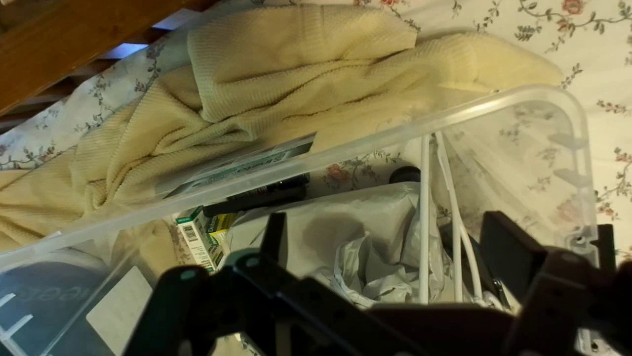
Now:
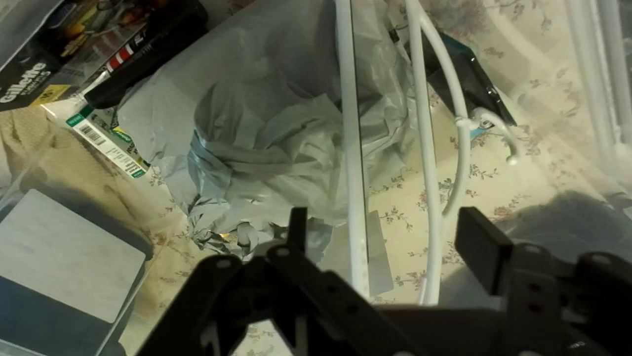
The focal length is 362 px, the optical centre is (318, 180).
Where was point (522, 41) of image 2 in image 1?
hidden
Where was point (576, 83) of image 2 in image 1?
hidden
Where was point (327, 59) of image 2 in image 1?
[399, 238]
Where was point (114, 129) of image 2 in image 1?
[210, 234]
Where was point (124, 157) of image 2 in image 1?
[203, 255]
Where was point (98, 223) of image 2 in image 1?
hidden
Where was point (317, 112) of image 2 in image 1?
[401, 280]
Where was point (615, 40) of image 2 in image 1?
hidden
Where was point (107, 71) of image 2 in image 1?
[227, 196]
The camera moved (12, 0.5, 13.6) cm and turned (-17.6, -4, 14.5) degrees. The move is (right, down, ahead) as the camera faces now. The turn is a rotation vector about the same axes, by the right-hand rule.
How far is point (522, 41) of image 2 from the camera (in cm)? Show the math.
In image 1: hidden, so can't triangulate
Estimated depth: about 38.9 cm
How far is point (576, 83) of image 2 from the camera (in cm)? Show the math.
In image 1: hidden, so can't triangulate
Estimated depth: about 41.1 cm
